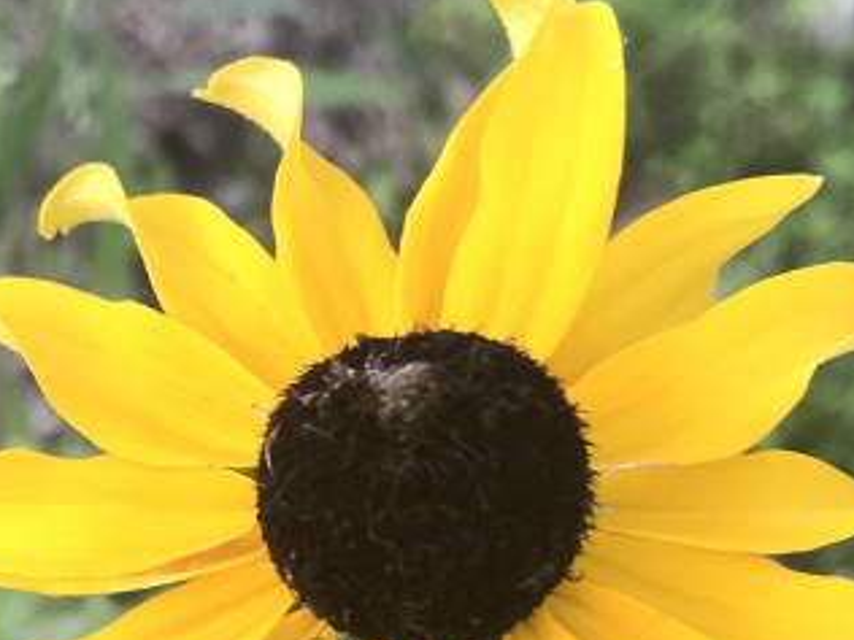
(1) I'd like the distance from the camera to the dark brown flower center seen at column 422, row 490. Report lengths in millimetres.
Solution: about 132mm
